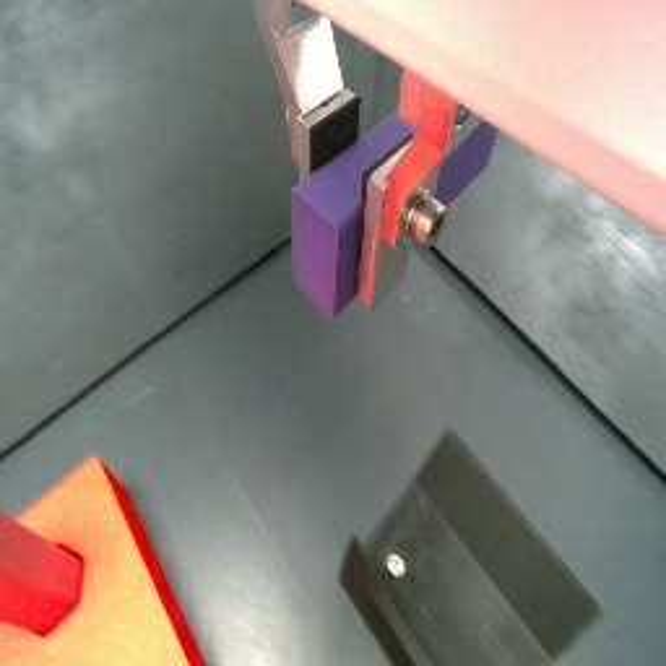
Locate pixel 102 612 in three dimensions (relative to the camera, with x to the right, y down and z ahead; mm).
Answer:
(-121, 113, 219)

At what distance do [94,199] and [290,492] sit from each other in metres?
0.225

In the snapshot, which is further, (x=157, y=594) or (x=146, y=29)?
(x=146, y=29)

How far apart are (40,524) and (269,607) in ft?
0.472

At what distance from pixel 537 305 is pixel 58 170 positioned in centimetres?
39.3

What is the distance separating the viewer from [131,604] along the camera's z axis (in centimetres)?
22.1

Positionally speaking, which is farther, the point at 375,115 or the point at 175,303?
the point at 375,115

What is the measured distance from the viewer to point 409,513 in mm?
291

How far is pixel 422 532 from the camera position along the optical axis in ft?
0.938

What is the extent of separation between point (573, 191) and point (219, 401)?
1.062 ft

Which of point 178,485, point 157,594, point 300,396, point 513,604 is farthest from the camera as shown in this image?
point 300,396

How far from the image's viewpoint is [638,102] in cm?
5.5

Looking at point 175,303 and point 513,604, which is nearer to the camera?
point 513,604

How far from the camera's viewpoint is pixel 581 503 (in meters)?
0.307

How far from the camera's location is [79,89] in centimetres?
30.0

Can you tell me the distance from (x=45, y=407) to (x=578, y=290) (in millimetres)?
434

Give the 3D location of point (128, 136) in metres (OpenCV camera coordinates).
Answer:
(-0.155, -0.118, 0.319)

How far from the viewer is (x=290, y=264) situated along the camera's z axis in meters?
0.394

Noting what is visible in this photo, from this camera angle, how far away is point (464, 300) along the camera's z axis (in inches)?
15.16

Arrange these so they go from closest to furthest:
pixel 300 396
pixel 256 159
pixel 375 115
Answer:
pixel 300 396, pixel 256 159, pixel 375 115

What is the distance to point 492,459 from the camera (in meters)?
0.319

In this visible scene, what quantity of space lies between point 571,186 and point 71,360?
42.2cm

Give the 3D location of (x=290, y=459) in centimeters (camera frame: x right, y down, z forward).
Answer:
(-2.7, 7.1, 31.2)
